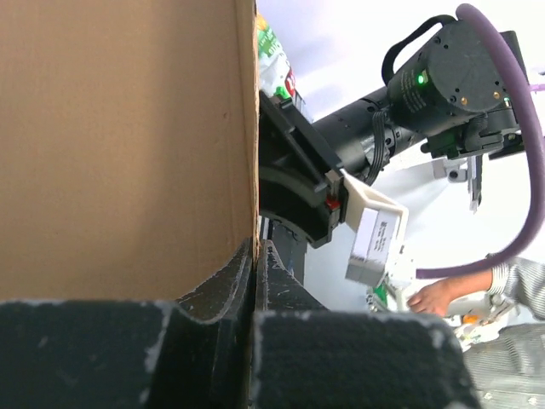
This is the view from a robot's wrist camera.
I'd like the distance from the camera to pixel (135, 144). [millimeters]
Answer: Its depth is about 183 millimeters.
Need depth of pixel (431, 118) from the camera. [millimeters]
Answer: Somewhere near 222 millimeters.
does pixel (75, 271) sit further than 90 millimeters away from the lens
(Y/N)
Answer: Y
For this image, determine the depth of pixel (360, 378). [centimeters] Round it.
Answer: It's about 3 centimeters away.
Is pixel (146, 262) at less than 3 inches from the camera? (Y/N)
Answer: N
